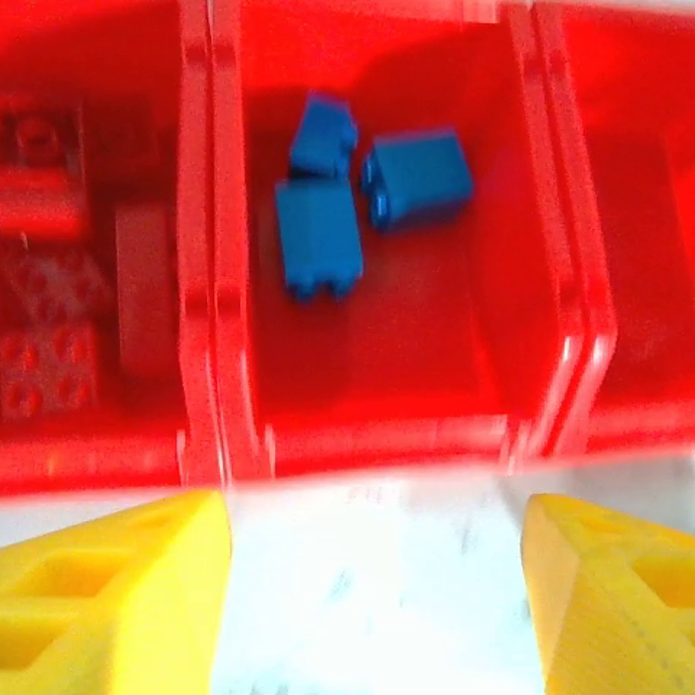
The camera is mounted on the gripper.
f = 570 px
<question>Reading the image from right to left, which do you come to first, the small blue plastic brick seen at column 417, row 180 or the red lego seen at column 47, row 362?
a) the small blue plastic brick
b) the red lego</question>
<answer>a</answer>
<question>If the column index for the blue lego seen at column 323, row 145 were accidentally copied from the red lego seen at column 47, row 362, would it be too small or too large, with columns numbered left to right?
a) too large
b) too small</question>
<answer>b</answer>
